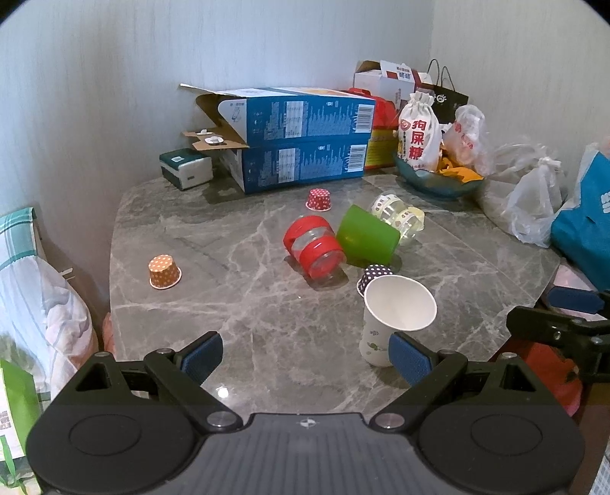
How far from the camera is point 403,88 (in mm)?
732

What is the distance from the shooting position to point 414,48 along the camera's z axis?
77.9cm

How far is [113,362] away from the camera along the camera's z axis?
7.8 centimetres

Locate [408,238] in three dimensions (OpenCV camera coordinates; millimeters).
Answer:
(177, -52, 458)

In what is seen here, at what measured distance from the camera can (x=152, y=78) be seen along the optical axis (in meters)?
0.498

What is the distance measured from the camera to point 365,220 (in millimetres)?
380

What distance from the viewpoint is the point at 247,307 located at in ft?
1.113

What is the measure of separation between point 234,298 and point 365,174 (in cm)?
50.3

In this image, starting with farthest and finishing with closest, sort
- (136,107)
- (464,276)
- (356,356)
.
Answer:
(136,107) > (464,276) > (356,356)

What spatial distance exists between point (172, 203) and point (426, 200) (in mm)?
561

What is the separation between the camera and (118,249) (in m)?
0.415

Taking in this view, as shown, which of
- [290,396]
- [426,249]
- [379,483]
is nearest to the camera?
[379,483]

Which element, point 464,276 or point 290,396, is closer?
point 290,396

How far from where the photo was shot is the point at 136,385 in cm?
8.2

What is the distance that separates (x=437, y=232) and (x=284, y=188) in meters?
0.328

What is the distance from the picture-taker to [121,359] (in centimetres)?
26.3

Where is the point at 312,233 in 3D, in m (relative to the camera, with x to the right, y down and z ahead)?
(0.010, -0.045, 0.359)

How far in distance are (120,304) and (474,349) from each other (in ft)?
1.516

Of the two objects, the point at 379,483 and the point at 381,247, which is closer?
the point at 379,483

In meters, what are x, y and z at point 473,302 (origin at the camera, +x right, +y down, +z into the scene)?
(0.244, 0.048, 0.358)

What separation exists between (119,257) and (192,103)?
1.470 feet

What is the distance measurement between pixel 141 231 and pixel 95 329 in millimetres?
551
